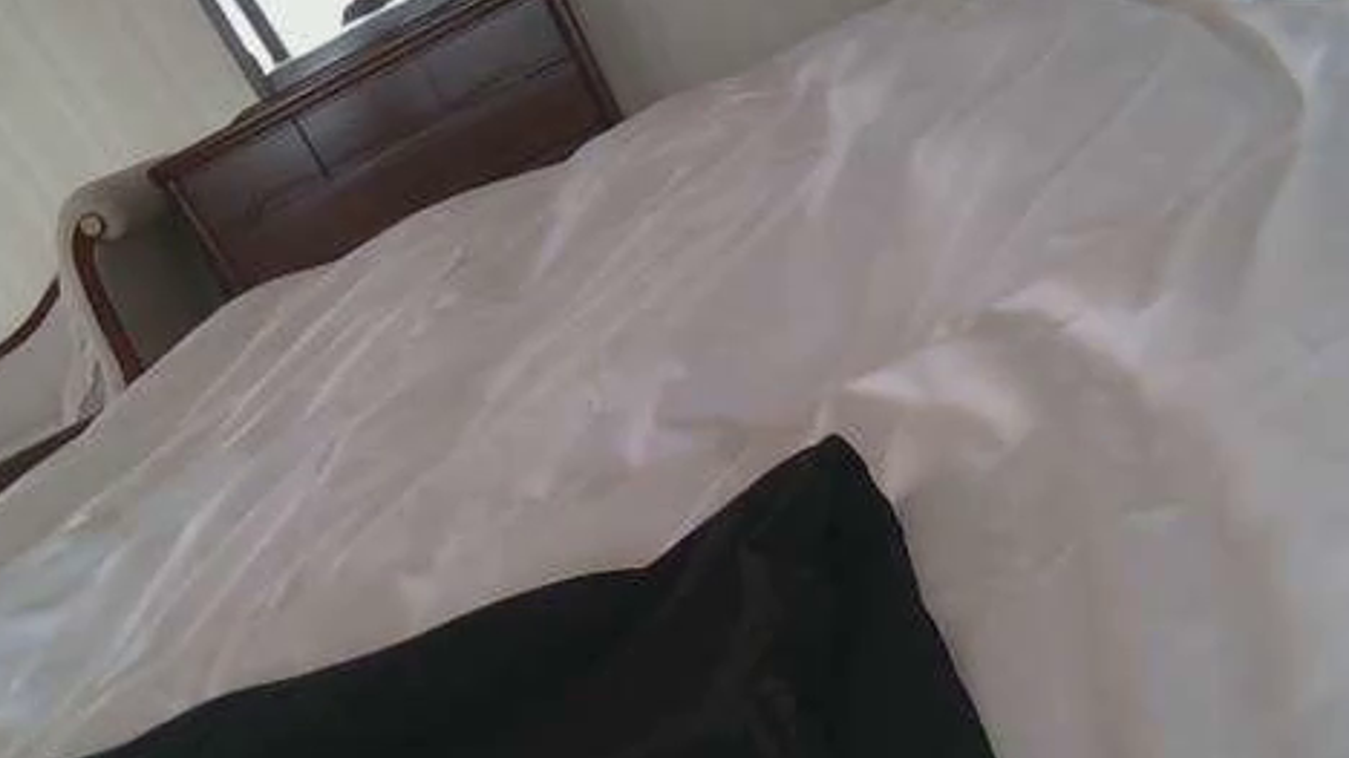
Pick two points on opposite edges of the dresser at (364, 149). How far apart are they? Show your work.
Physical size ~ 112.4 cm
Endpoints: (197, 234), (584, 40)
Apparent size = sqrt((584 - 197)**2 + (234 - 40)**2) = 433 px
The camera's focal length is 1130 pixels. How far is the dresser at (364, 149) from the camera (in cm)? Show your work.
Distance from the camera = focal length * physical size / apparent size = 1130 * 112.4 / 433 = 293.3 cm
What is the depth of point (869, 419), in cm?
46.0
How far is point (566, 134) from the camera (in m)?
2.922
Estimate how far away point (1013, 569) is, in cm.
33.4
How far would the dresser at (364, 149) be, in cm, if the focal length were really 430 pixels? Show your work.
Distance from the camera = focal length * physical size / apparent size = 430 * 112.4 / 433 = 111.6 cm
